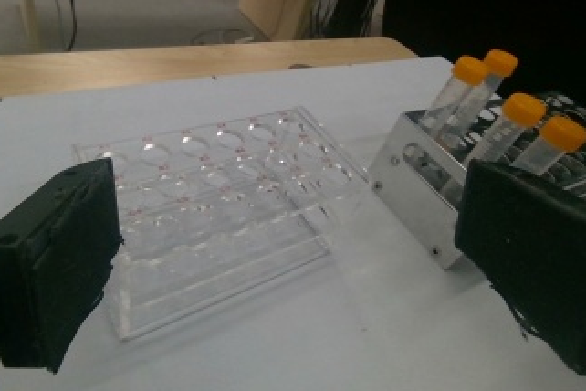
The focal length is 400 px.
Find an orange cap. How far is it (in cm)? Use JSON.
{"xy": [524, 110], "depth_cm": 23.4}
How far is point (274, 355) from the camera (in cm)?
22.4
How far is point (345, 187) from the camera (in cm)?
23.3
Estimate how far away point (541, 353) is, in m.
0.263
